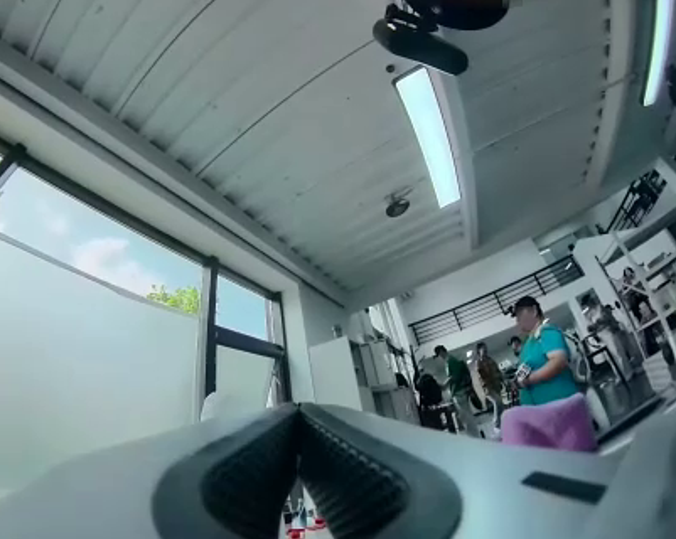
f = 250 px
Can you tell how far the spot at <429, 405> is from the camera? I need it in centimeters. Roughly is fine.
314 centimeters.

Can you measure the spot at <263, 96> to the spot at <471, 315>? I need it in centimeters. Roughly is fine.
Just about 593 centimeters.

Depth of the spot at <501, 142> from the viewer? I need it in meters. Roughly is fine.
Roughly 2.10 meters from the viewpoint.

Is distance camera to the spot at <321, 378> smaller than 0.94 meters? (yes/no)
No

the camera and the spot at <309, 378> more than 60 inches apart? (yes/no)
Yes

